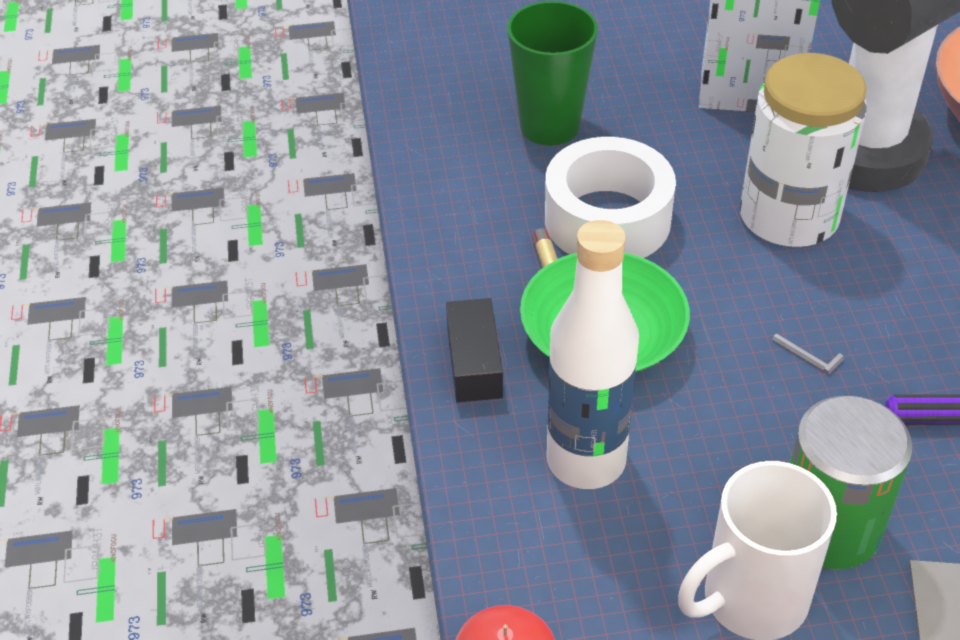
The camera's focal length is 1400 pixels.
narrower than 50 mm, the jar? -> No
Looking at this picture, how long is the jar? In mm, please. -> 161 mm
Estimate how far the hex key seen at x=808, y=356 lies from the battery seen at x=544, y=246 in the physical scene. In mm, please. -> 238 mm
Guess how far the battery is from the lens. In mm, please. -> 1185 mm
